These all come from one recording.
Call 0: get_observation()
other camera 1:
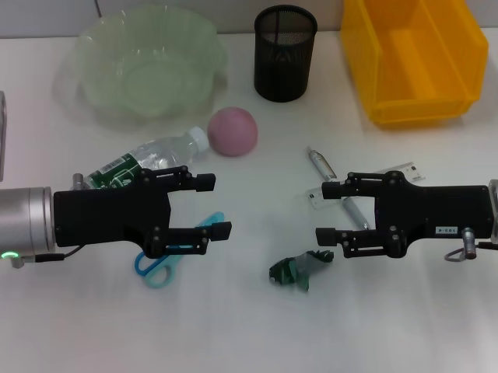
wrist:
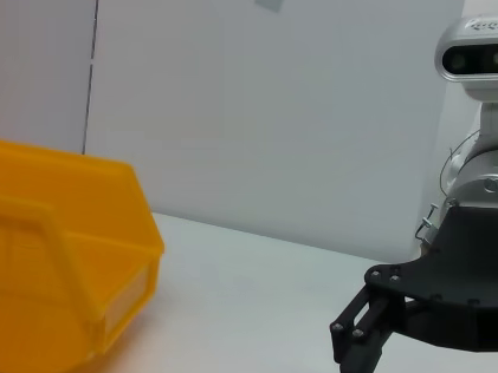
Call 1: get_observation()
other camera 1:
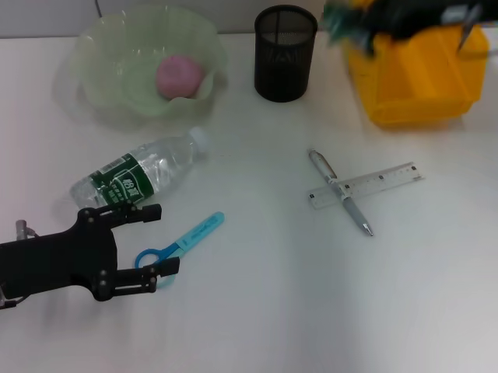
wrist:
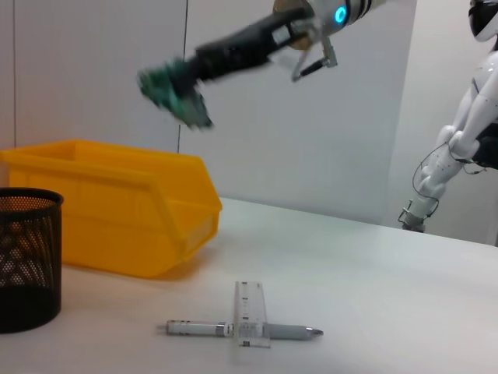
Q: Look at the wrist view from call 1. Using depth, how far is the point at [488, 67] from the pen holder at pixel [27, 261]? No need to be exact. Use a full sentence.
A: The actual distance between the point at [488, 67] and the pen holder at pixel [27, 261] is close to 1889 mm.
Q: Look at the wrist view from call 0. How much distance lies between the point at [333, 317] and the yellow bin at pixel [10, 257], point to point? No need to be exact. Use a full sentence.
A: A straight line from the point at [333, 317] to the yellow bin at pixel [10, 257] would be 306 mm long.
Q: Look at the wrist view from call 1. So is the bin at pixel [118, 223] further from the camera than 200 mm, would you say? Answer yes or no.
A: yes
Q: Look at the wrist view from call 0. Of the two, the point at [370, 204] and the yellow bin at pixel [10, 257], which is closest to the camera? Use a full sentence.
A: Looking at the point at [370, 204] and the yellow bin at pixel [10, 257], the camera sits closer to the yellow bin at pixel [10, 257].
